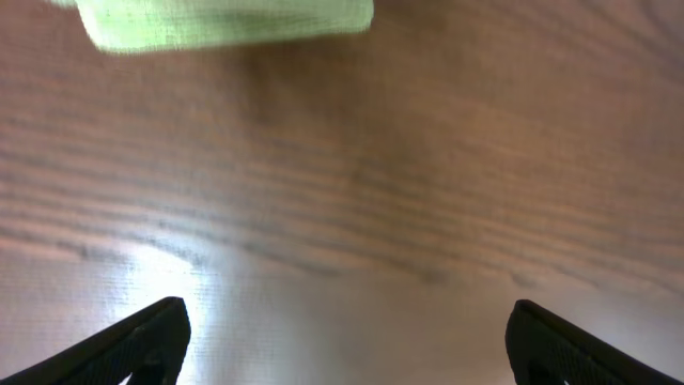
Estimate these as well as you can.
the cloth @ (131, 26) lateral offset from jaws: 11.0 cm to the left
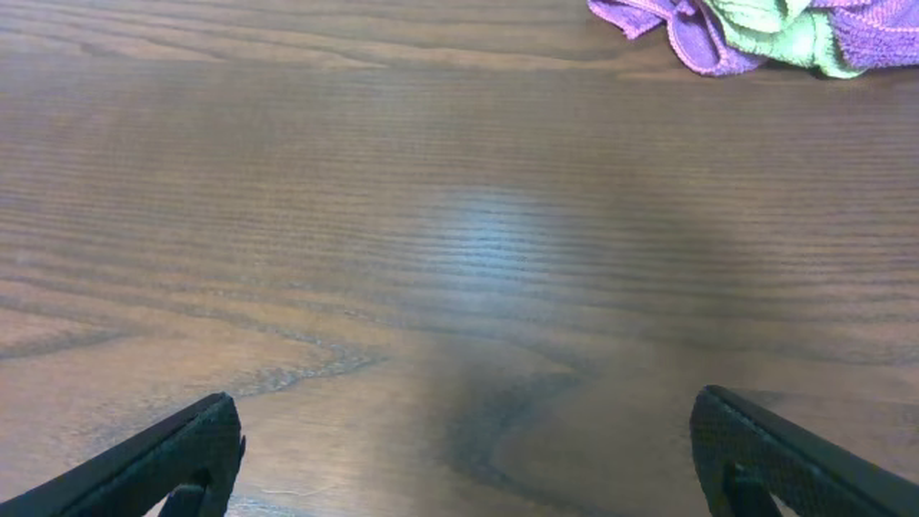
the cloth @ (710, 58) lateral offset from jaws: 14.6 cm to the right
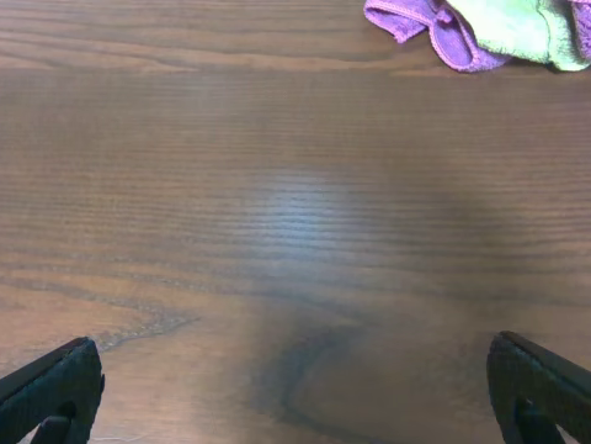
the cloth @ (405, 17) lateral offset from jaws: 8.8 cm to the right
